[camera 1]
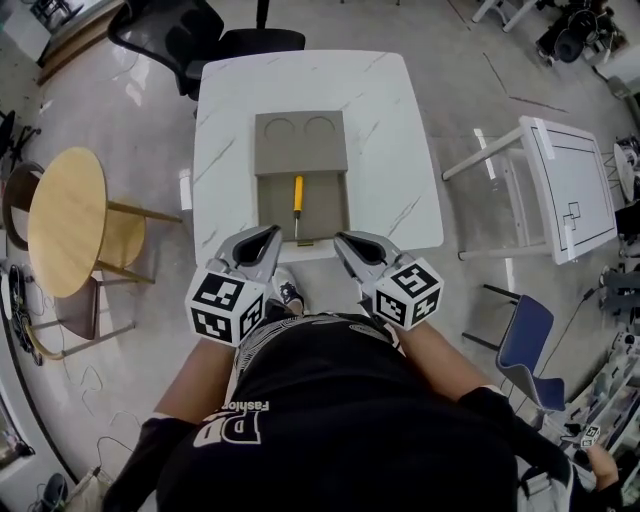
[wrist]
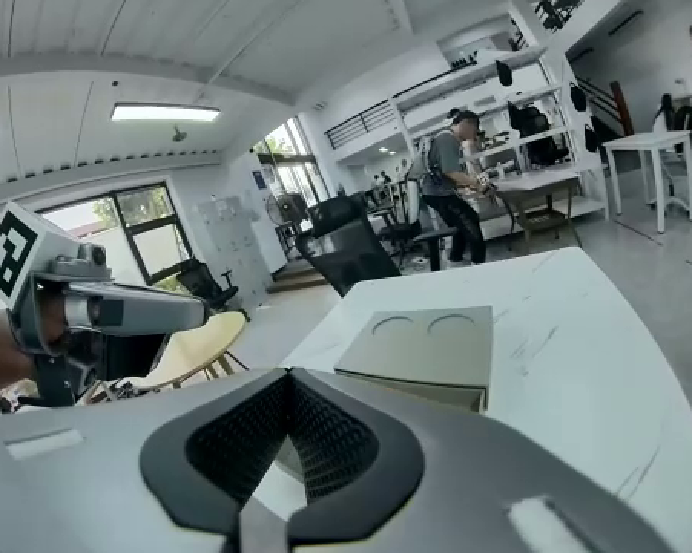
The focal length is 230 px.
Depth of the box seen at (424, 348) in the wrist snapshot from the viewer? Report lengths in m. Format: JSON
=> {"result_m": 0.375}
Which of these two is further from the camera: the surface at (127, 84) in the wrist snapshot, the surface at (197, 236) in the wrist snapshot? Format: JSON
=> {"result": "surface at (197, 236) in the wrist snapshot"}
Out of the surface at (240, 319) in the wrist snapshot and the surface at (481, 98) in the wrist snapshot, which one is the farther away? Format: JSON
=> {"result": "surface at (481, 98) in the wrist snapshot"}
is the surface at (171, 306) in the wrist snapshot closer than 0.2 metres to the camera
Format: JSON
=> {"result": true}
